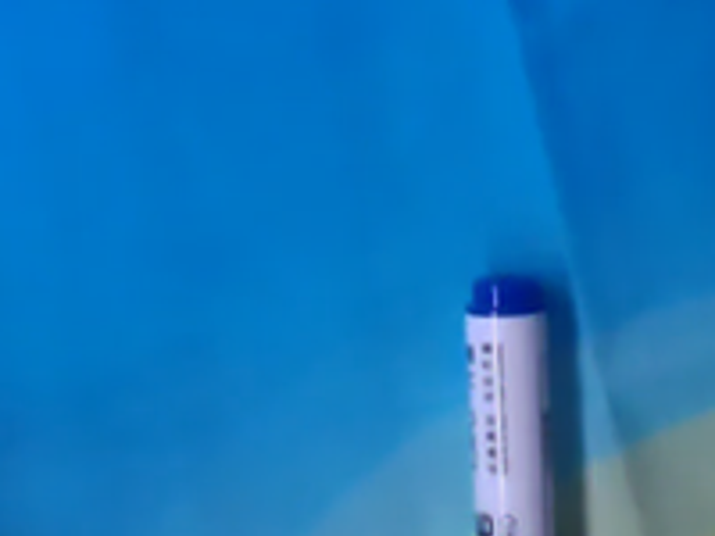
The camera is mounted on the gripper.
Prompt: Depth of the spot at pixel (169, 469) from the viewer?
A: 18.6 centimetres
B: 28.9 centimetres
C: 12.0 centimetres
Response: B

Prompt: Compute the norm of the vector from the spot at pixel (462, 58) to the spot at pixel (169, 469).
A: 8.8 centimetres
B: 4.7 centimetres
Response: A

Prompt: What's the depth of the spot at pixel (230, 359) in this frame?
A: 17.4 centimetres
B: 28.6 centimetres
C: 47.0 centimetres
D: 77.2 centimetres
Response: B

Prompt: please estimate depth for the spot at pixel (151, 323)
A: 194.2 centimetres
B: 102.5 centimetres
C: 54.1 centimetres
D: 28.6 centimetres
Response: D

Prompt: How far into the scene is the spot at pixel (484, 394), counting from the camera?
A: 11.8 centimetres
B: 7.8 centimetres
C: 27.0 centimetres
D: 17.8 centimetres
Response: C

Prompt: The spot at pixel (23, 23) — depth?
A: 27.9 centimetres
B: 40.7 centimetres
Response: A

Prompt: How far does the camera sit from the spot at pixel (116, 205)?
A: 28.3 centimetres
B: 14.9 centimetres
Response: A

